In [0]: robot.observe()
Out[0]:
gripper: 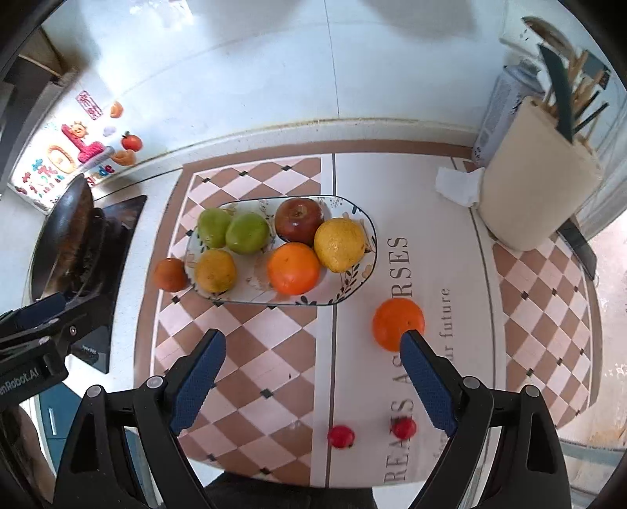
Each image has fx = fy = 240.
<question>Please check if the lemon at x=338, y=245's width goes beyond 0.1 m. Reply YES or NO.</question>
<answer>NO</answer>
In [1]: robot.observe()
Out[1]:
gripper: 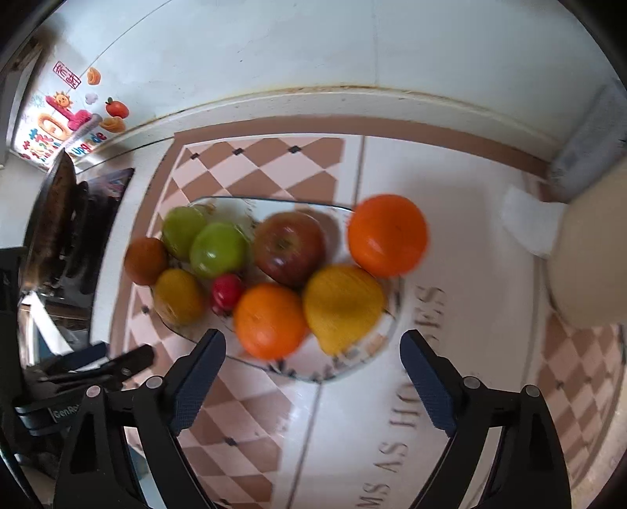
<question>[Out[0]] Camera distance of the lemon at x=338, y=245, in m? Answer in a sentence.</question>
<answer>The distance from the camera to the lemon at x=338, y=245 comes out to 0.265 m.</answer>
